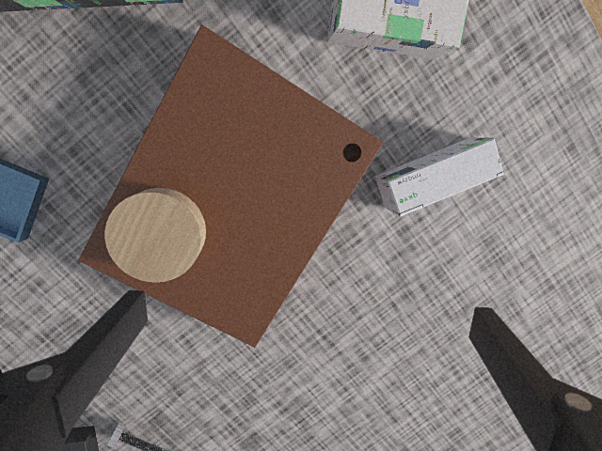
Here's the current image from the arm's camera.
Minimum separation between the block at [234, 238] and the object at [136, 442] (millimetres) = 99
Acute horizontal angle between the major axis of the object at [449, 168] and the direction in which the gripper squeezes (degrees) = 24
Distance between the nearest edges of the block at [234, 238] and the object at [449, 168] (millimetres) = 13
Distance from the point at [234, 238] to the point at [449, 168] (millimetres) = 123
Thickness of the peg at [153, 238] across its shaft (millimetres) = 46
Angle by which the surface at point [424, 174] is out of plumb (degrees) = 89
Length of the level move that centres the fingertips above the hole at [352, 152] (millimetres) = 57
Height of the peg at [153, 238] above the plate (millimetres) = 17
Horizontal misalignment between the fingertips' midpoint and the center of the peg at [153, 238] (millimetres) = 68
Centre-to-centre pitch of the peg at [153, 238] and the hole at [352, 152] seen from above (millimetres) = 109
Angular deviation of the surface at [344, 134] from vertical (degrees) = 90
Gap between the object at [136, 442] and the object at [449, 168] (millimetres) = 216
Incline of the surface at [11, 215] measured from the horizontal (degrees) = 0
